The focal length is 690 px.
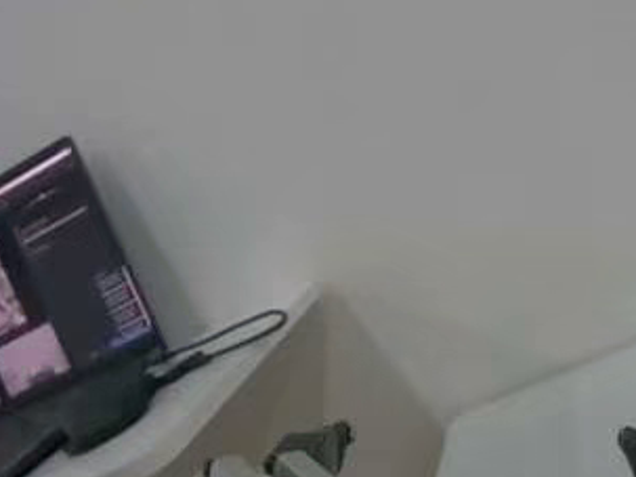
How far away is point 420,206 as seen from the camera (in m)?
0.721

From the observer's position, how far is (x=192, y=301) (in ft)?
2.770

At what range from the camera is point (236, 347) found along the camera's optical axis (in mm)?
640

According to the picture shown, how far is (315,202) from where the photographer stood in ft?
2.500

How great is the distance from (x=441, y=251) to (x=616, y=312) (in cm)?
19.4

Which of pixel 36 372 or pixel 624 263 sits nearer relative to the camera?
pixel 624 263

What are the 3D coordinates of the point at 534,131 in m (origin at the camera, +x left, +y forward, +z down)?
(-0.213, 0.662, -0.106)

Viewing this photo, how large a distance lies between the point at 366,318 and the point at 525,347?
0.589 ft

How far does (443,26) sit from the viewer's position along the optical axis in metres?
0.671

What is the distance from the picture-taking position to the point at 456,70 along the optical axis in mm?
676

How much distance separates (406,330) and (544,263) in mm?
172

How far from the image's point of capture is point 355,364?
791 millimetres

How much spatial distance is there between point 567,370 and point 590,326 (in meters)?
0.054

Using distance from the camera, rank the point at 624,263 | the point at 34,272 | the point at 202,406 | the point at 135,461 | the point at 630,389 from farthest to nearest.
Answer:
the point at 34,272, the point at 624,263, the point at 630,389, the point at 202,406, the point at 135,461

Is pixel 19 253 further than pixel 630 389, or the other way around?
pixel 19 253

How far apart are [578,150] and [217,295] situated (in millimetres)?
437

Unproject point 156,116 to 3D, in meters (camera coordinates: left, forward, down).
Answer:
(0.169, 0.804, -0.131)

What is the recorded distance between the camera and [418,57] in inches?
27.03

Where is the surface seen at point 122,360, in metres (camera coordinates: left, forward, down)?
(0.211, 0.820, 0.136)

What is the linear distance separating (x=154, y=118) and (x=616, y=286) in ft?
1.728

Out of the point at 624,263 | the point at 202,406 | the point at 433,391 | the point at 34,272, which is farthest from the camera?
the point at 34,272

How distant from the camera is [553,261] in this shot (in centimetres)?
68.4
